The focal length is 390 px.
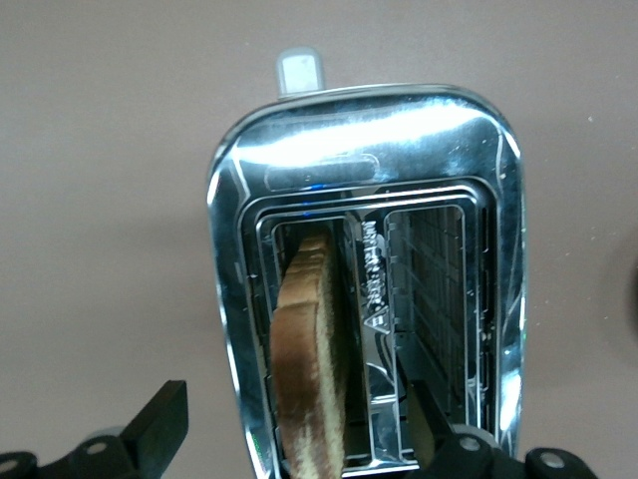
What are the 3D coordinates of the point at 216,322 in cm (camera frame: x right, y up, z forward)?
(-10.5, -7.8, 38.3)

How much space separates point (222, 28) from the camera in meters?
0.324

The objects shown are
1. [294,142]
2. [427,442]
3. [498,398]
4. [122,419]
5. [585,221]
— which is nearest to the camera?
[427,442]

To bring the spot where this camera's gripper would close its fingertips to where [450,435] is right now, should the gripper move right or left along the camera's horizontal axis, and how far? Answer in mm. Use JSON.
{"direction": "right", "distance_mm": 48}

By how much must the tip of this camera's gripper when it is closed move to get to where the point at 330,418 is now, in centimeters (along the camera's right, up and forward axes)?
(1.4, -1.4, 0.3)

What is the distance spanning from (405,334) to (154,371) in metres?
0.259

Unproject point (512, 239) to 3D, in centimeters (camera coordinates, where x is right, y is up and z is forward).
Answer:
(9.0, 0.2, 18.2)

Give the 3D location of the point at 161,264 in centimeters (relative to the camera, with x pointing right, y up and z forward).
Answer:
(-15.4, -2.0, 36.9)

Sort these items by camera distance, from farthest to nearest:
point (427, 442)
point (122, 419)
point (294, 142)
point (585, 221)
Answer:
point (122, 419) > point (585, 221) > point (294, 142) > point (427, 442)

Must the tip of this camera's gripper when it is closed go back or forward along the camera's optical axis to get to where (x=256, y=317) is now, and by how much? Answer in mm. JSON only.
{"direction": "forward", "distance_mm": 22}

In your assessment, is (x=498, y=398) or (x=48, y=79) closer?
(x=498, y=398)

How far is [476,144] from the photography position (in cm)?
17.1

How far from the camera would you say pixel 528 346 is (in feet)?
1.304

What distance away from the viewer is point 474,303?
0.191 meters

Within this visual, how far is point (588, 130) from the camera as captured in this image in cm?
34.9

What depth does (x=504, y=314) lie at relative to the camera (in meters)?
0.191

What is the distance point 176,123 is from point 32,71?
0.417 ft

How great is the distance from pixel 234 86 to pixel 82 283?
0.238 metres

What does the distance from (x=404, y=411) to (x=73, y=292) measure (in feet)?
1.097

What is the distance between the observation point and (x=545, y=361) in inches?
15.81

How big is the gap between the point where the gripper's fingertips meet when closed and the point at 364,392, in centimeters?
5.3

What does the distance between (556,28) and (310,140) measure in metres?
0.297

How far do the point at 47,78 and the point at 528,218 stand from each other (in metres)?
0.451

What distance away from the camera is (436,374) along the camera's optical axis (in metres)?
0.250

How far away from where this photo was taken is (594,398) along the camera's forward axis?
1.351 ft

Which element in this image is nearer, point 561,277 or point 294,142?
point 294,142

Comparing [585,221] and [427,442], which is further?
[585,221]
